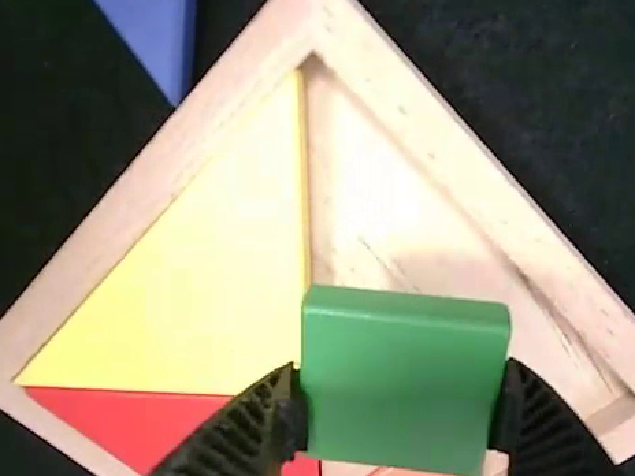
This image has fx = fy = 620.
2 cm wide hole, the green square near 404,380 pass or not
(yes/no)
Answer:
no
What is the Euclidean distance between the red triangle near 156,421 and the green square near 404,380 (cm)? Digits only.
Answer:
7.2
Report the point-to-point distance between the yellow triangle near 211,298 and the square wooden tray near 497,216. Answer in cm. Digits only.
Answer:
6.4
